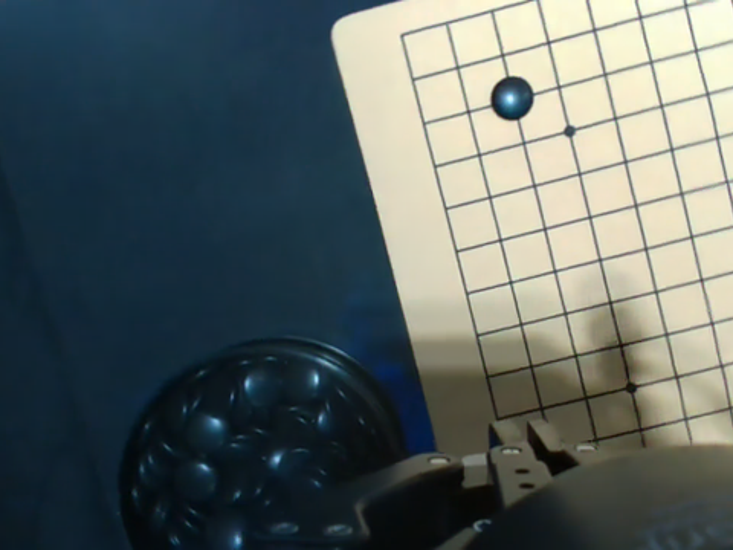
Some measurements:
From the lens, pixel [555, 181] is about 35.0 centimetres away.
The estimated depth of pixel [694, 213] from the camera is 34.5 centimetres.
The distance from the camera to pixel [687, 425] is 35.2 centimetres.
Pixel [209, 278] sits 36.6 centimetres from the camera.
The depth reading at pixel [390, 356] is 36.1 centimetres.
